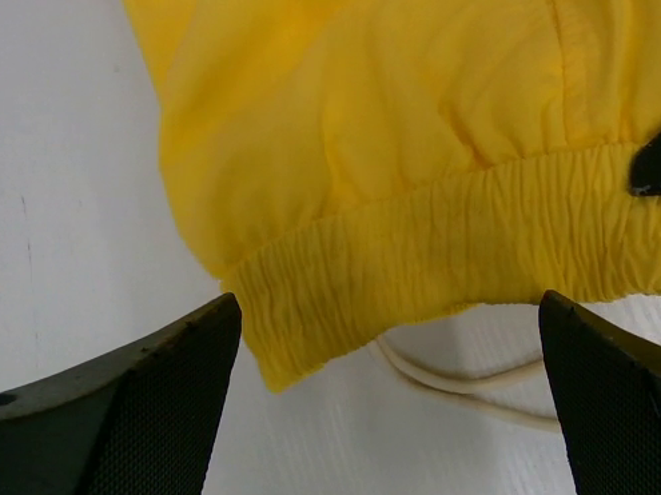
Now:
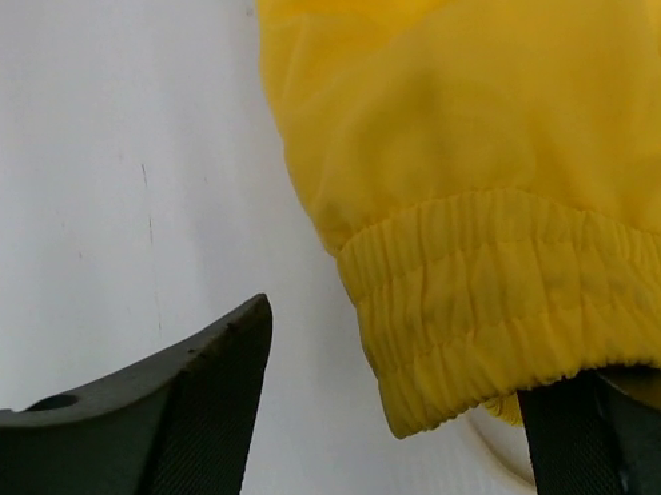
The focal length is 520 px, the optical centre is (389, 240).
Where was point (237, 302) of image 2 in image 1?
[109, 309]
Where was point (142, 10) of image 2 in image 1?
[25, 81]
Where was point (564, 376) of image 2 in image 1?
on the gripper
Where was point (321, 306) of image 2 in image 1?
[181, 300]
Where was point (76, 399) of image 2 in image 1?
on the gripper
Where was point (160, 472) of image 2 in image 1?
on the gripper
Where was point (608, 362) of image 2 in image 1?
on the gripper
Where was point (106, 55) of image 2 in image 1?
out of view
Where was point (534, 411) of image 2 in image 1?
on the gripper
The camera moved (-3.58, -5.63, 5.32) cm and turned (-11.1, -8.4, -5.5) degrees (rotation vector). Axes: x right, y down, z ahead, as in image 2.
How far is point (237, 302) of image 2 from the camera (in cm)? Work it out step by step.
In image 1: (109, 309)
Lens distortion: small
Without the rotation = (109, 309) rotated by (11.1, 8.4, 5.5) degrees = (201, 185)
Parallax in y = 185 - 302 = -117 px
Pixels from centre = 185 - 240 = -55 px
Depth = (focal length * move down - pixels from centre * move ahead) / parallax = (520 * (-5.63) - (-55) * 5.32) / (-117) = (-2927.6 - (-292.6)) / (-117) = -2635 / (-117) = 22.5 cm
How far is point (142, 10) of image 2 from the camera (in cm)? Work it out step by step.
In image 1: (25, 81)
Lens distortion: small
Without the rotation = (25, 81) rotated by (11.1, 8.4, 5.5) degrees = (125, -50)
Parallax in y = -50 - 10 = -60 px
Pixels from centre = -50 - 240 = -290 px
Depth = (focal length * move down - pixels from centre * move ahead) / parallax = (520 * (-5.63) - (-290) * 5.32) / (-60) = (-2927.6 - (-1542.8)) / (-60) = -1384.8 / (-60) = 23.1 cm
